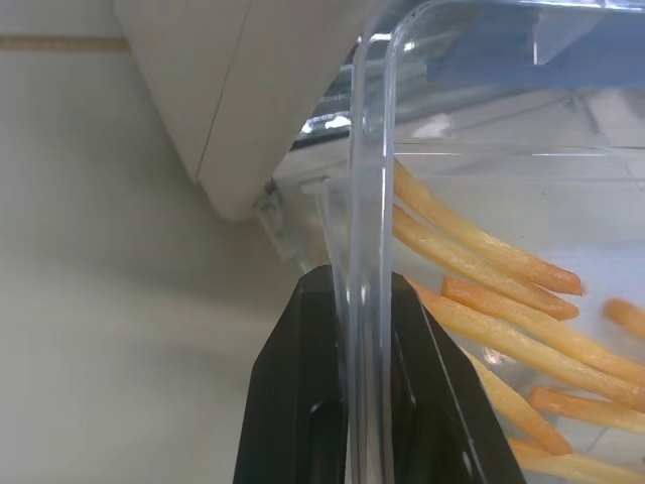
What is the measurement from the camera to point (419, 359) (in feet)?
0.21

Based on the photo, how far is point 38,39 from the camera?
0.16m

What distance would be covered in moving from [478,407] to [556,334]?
88 millimetres

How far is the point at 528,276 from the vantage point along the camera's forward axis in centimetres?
13.1

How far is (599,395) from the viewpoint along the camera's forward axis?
139 millimetres

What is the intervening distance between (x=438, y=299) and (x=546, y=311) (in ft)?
0.14

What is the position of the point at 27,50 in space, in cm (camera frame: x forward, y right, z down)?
(15.9, -12.0, -7.8)

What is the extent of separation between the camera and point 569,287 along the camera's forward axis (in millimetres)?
139

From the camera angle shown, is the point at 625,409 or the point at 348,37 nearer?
the point at 348,37

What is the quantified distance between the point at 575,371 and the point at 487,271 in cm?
4.5

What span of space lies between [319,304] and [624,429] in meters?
0.14

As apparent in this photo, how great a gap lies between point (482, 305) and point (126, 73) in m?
0.17

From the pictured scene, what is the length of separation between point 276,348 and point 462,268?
0.08 meters

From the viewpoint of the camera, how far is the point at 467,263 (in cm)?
12.8

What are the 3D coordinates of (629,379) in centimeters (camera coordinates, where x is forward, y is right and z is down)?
(13.5, 10.5, 4.7)

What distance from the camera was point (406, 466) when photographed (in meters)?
0.06

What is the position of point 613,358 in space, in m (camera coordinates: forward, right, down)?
(0.135, 0.100, 0.040)

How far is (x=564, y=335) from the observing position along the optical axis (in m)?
0.13

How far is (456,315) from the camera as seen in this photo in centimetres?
12.0
